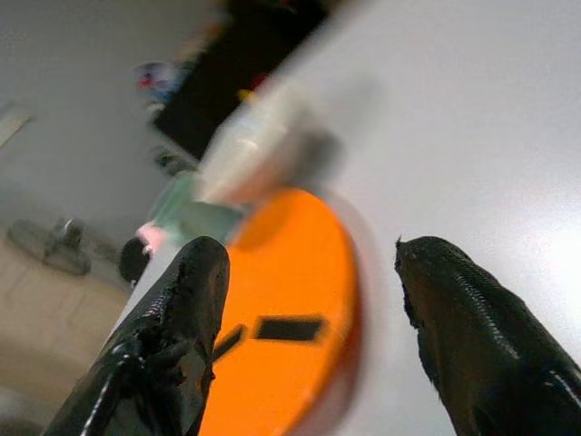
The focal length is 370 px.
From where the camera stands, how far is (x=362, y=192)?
294 mm

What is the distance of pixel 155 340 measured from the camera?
61 millimetres

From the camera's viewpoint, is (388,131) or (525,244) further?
(388,131)

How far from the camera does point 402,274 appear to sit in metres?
0.099

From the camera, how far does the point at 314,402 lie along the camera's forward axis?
0.189m

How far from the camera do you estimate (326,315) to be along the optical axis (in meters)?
0.215

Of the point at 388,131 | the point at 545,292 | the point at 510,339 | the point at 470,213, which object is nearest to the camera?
the point at 510,339

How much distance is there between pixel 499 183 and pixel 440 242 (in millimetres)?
130

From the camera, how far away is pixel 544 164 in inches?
7.08

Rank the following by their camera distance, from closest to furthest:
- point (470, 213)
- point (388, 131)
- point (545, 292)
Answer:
1. point (545, 292)
2. point (470, 213)
3. point (388, 131)

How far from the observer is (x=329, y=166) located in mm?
365

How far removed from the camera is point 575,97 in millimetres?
190

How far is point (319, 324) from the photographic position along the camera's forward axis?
215 millimetres

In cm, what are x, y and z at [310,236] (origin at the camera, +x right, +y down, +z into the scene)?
(1.6, 1.6, 28.3)

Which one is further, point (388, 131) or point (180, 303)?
point (388, 131)

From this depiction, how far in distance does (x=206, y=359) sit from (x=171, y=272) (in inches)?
0.76

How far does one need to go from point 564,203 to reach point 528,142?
5.0 cm

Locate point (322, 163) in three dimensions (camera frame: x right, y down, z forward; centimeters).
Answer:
(3.3, -5.3, 37.7)

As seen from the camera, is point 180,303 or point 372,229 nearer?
point 180,303

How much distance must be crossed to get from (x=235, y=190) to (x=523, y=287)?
0.916 feet

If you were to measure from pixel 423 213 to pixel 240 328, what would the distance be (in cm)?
16.3

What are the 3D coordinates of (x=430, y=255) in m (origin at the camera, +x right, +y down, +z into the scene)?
(0.032, 0.009, 0.084)
